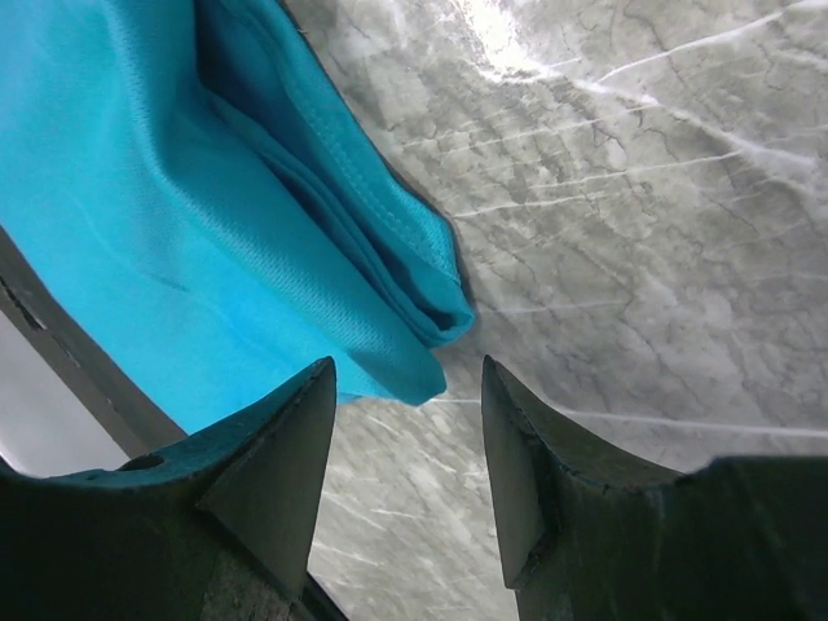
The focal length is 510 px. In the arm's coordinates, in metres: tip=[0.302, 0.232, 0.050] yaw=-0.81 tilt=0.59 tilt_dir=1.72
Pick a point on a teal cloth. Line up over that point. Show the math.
Teal cloth: pixel (199, 199)
Going straight down, the gripper lands at: (448, 324)
Gap right in the image ≈ -0.049 m
Gap up in the image ≈ 0.050 m
Image right, in the arm's axes = (cos(yaw), sin(yaw)) = (cos(-0.81), sin(-0.81)) = (0.689, -0.724)
Image up, in the arm's axes = (-sin(yaw), cos(yaw)) = (0.724, 0.689)
Move = gap right * image right + gap up * image up = -0.049 * (0.689, -0.724) + 0.050 * (0.724, 0.689) = (0.002, 0.070) m
New position = tip + move = (0.302, 0.232) + (0.002, 0.070) = (0.304, 0.302) m
Length of the move = sqrt(0.002^2 + 0.070^2) = 0.070 m
Lined up before the move (within 0.02 m)? 0.070 >= 0.02, so no
